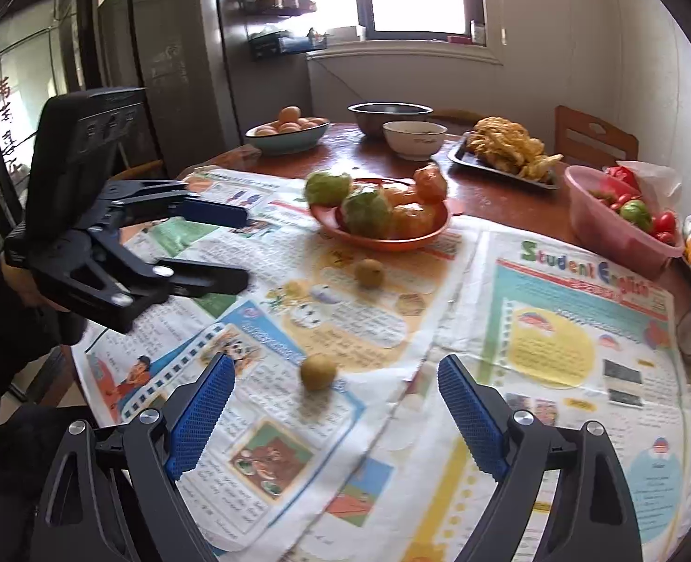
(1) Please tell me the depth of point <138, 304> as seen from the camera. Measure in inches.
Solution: About 4.1 inches.
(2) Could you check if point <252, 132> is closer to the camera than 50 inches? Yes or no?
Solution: Yes.
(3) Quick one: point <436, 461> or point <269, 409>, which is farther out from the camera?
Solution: Point <269, 409>.
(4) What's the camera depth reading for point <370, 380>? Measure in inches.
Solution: About 6.9 inches.
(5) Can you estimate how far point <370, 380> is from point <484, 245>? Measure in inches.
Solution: About 7.4 inches.
